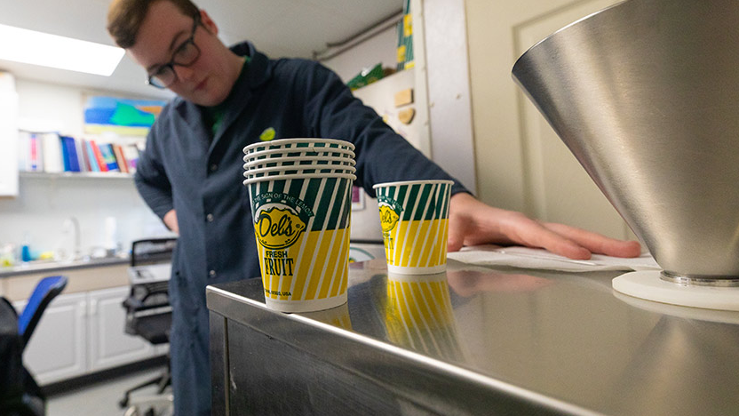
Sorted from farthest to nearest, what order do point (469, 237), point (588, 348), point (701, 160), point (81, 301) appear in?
point (81, 301) > point (469, 237) > point (701, 160) > point (588, 348)

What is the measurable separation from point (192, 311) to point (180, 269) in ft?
0.45

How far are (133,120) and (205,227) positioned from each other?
10.2ft

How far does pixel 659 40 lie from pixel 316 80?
0.88m

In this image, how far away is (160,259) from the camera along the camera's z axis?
2.76 m

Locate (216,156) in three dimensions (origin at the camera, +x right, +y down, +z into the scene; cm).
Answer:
(-43, -14, 103)

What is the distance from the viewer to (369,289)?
40cm

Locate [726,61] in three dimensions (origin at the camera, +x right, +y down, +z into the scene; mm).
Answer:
(216, -89, 253)

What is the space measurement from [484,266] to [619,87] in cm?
29

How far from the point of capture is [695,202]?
31 cm

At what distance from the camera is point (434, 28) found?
124cm

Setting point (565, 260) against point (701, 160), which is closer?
point (701, 160)

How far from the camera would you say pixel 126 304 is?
82.1 inches

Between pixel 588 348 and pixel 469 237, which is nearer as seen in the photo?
pixel 588 348

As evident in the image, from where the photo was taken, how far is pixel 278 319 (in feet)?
1.04

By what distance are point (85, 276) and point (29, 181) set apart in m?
1.07

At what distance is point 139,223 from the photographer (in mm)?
3416

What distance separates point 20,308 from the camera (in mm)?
2303

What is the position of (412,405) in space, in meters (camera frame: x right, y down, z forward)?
(0.03, 0.12, 0.24)

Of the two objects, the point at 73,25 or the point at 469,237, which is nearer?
the point at 469,237

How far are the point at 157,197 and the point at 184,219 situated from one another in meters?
0.42

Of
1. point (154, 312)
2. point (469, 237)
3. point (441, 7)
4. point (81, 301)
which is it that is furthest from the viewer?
point (81, 301)

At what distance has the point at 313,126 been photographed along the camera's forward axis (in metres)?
1.02
